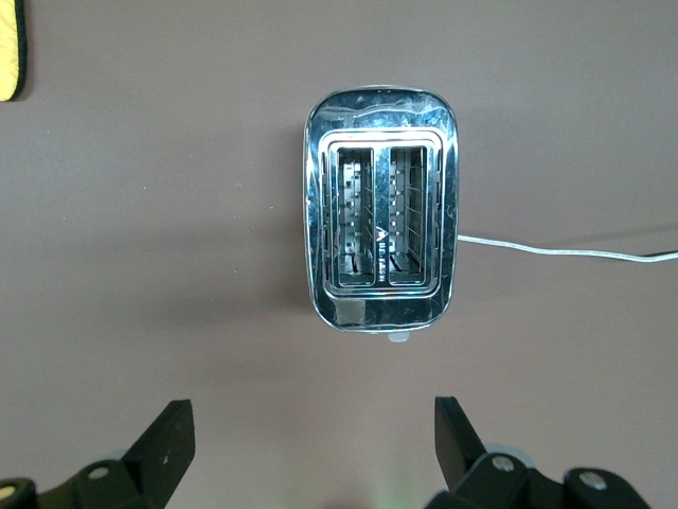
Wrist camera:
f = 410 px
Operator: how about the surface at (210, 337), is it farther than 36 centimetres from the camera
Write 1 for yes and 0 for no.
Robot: 1
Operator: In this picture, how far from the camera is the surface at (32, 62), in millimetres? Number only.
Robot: 548
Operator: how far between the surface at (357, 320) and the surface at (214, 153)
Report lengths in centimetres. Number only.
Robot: 31.9
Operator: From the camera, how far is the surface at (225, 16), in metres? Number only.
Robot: 0.537
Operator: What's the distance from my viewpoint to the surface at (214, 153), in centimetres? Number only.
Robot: 57.1
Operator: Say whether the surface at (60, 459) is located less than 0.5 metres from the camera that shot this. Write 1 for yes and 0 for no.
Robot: 0
